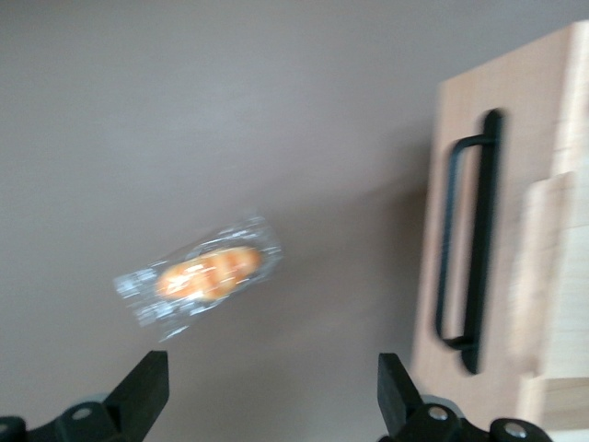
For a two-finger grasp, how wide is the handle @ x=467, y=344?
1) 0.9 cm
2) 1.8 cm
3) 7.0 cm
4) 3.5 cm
4
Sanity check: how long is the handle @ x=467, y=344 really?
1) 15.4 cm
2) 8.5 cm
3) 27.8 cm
1
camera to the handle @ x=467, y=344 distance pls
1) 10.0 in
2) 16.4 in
1
